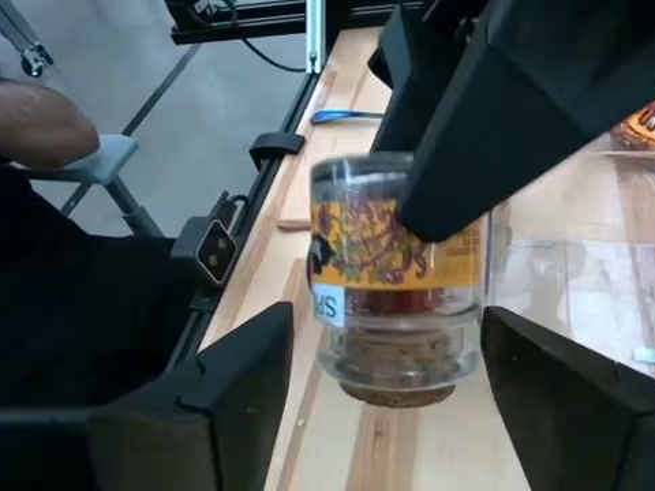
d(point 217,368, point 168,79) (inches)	111.7
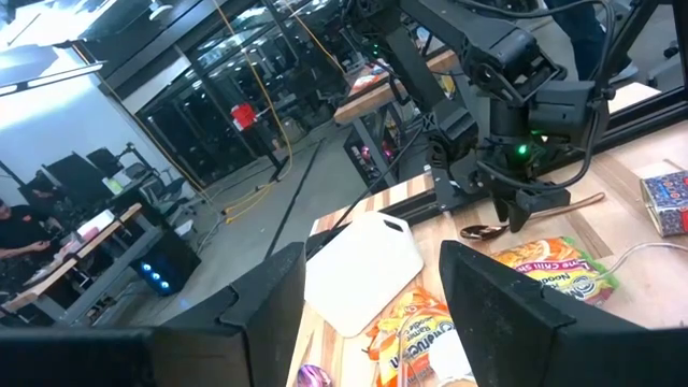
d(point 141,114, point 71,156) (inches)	51.9
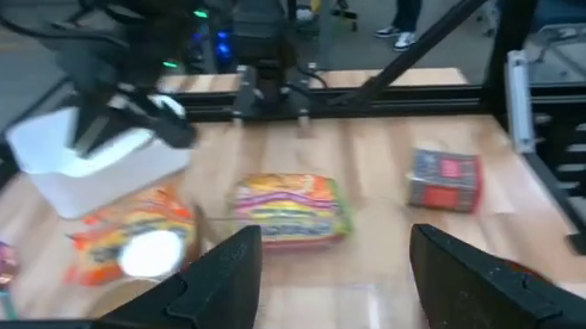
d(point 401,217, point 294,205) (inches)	5.2
